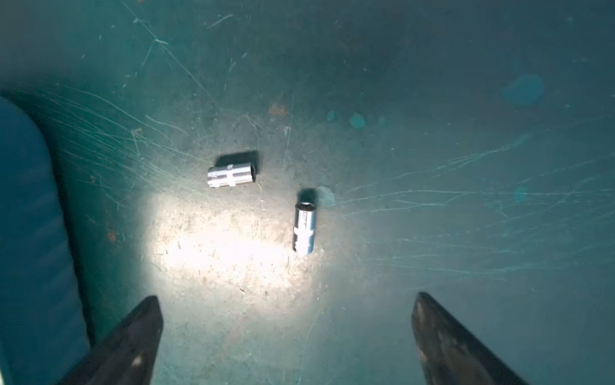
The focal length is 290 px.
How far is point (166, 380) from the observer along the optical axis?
21.4 centimetres

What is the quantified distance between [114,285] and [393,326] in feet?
0.61

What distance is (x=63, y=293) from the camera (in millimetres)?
169

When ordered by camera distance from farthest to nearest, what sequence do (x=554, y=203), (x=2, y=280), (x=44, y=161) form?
1. (x=554, y=203)
2. (x=44, y=161)
3. (x=2, y=280)

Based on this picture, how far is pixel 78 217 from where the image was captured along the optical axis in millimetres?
176

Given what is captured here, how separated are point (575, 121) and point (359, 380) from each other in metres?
0.19

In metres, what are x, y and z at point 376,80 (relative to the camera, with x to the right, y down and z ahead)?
(0.037, -0.057, 0.155)

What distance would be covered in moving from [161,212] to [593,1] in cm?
25.5

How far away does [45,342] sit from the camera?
0.504ft

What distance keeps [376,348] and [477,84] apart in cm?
16.1

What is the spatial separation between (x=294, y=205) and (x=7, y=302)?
0.488 ft

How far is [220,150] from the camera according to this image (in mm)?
165

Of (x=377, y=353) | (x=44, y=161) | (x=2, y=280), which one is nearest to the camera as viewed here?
(x=2, y=280)

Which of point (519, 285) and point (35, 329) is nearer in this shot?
point (35, 329)

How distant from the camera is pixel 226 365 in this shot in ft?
0.69

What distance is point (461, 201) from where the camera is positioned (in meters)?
0.17

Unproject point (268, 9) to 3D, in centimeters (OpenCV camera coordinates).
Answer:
(-2.1, -9.1, 14.3)

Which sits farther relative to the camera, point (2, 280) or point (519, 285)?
point (519, 285)

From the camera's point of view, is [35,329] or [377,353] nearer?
[35,329]

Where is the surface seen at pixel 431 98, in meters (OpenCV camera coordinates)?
(0.066, -0.048, 0.158)

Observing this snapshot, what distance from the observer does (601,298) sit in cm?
19.4

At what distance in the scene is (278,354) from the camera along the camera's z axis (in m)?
0.21
